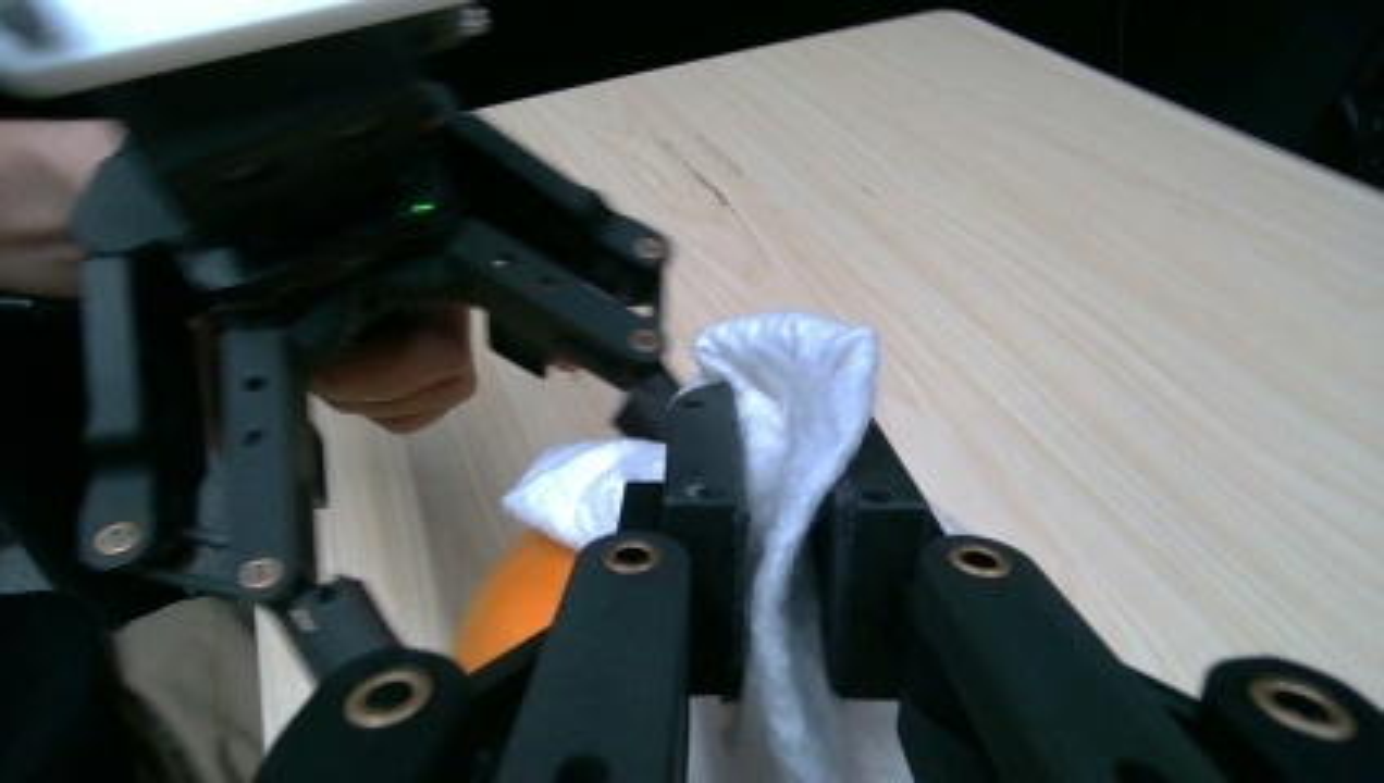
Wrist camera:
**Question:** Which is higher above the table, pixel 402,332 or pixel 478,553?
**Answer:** pixel 402,332

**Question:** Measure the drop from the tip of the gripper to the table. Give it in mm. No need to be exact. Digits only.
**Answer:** 134

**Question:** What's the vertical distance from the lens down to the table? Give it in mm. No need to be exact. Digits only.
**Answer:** 219

